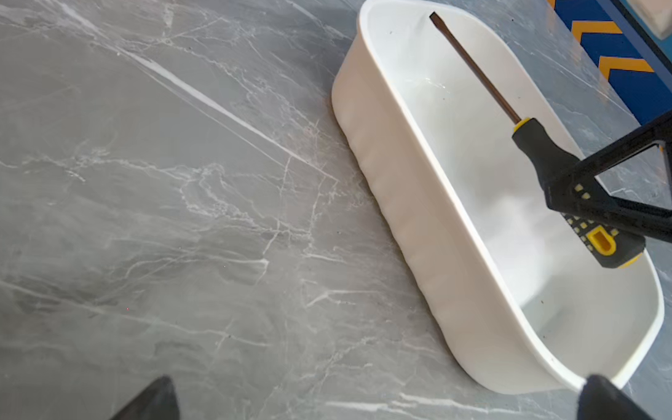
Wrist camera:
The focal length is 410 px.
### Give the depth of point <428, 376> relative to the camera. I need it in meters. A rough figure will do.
About 0.22 meters

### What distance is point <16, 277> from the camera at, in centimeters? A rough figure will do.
About 17 centimeters

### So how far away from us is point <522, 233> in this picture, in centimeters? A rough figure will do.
About 32 centimeters

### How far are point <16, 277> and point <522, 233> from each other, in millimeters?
About 303 millimeters

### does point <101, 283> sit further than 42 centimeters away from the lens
No

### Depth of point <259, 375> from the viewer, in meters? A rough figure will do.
About 0.19 meters

